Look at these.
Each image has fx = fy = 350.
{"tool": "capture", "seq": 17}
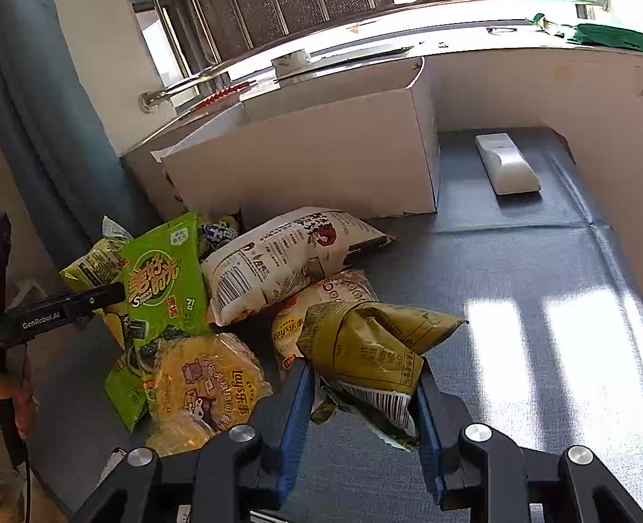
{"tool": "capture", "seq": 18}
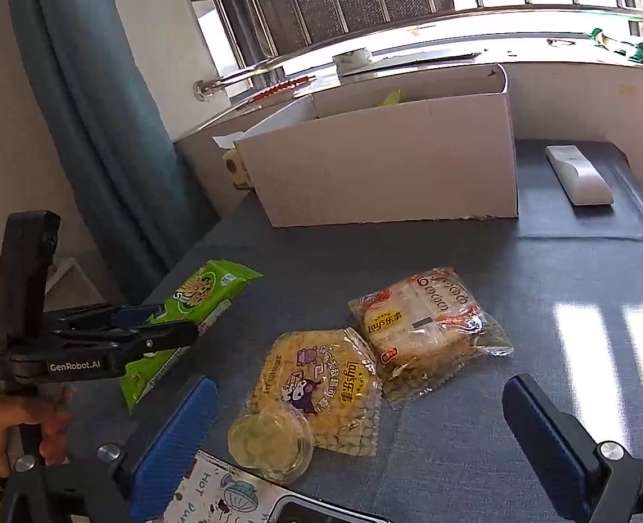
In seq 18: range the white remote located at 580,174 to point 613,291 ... 14 cm
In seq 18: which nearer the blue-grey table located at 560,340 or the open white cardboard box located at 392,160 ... the blue-grey table
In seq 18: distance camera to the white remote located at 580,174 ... 26 cm
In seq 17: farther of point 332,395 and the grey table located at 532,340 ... the grey table located at 532,340
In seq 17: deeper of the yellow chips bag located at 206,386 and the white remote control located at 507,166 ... the white remote control
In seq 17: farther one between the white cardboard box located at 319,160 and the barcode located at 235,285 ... the white cardboard box
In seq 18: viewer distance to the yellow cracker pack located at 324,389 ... 19 cm
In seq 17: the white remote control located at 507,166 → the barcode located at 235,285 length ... 26 cm
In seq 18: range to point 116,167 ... 65 cm
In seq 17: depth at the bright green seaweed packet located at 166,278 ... 24 cm
